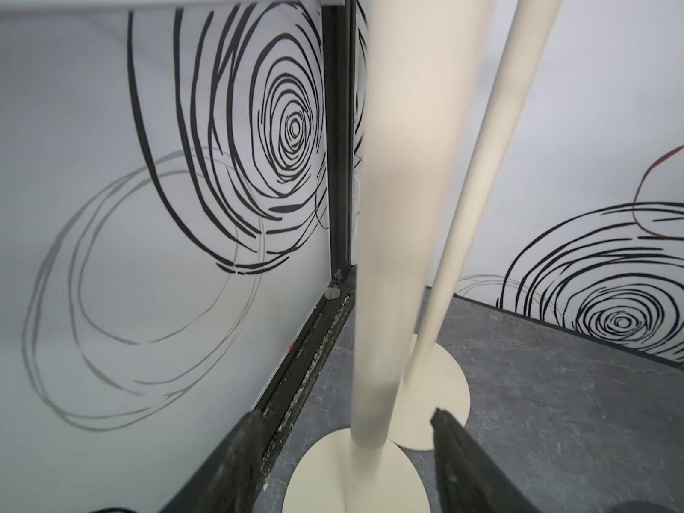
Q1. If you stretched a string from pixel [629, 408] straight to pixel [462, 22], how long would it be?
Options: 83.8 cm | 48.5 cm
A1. 48.5 cm

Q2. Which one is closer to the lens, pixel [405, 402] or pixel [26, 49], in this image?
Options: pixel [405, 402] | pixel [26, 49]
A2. pixel [26, 49]

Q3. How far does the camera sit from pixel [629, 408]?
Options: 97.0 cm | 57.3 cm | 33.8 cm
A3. 33.8 cm

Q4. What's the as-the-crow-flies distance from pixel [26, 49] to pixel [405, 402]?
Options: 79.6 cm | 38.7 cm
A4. 38.7 cm

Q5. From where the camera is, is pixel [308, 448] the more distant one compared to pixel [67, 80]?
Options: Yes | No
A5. Yes

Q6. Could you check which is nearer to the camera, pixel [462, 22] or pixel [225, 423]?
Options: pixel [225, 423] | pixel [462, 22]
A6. pixel [462, 22]

